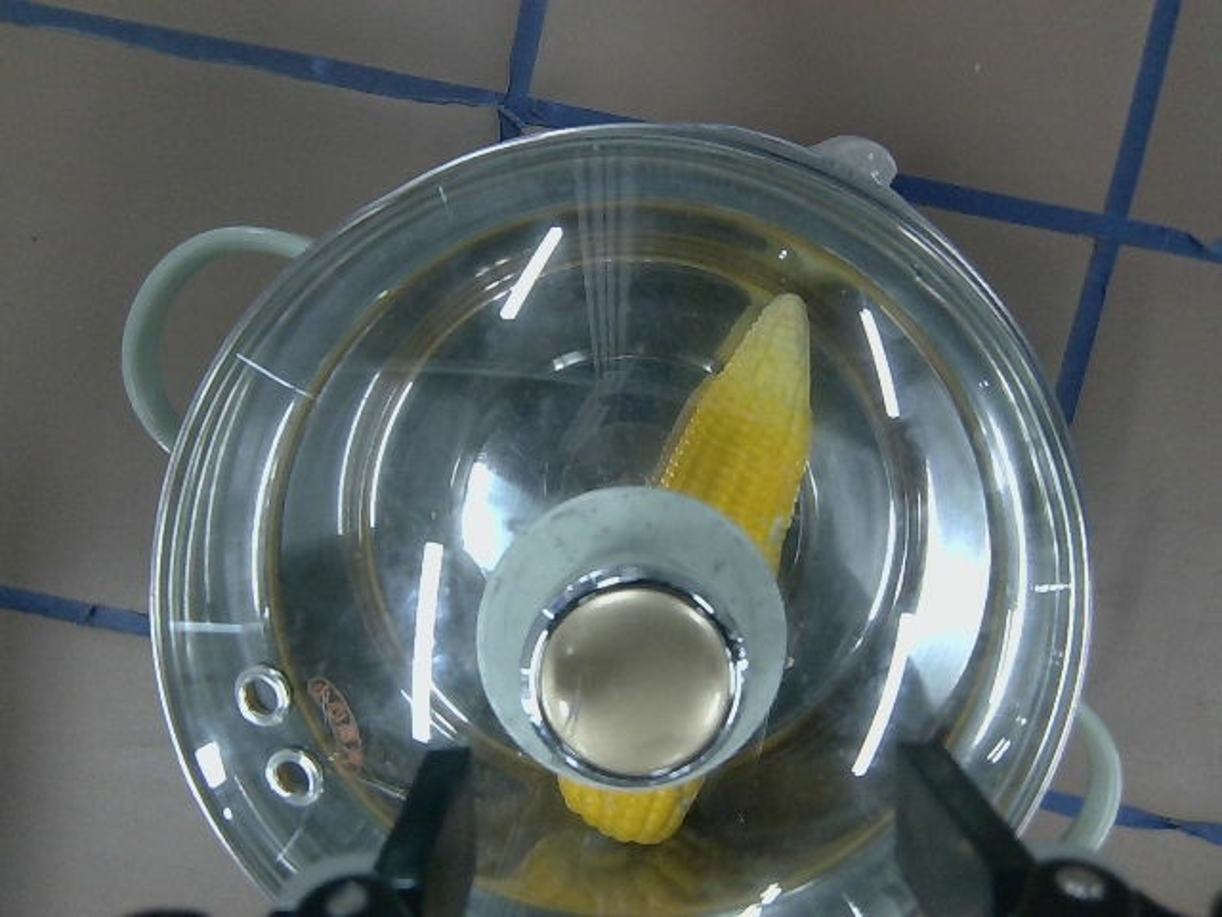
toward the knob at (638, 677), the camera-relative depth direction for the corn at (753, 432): closer
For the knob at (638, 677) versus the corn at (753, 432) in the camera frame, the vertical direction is down.
